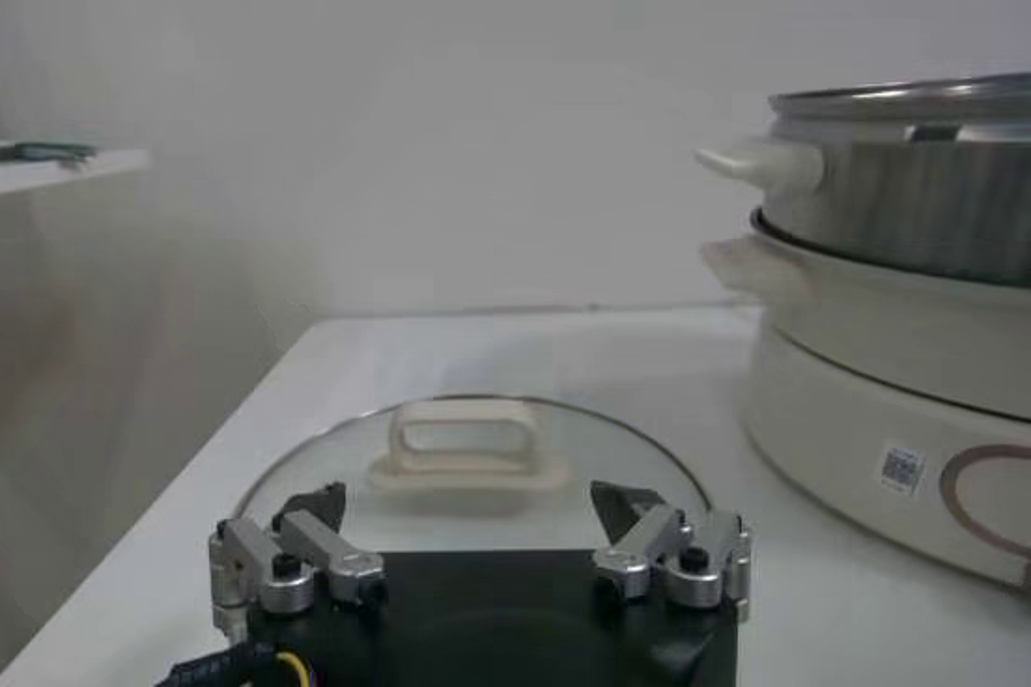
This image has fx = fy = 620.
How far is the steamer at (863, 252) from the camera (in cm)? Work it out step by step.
Real span ~ 21.4 cm
Edge pixels: (863, 88), (863, 527)
Apparent span = 527 - 88 = 439 px
Depth = focal length * real span / apparent span = 620 * 21.4 / 439 = 30.2 cm
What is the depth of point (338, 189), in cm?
66.8
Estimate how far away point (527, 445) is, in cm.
35.5
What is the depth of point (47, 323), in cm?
76.1
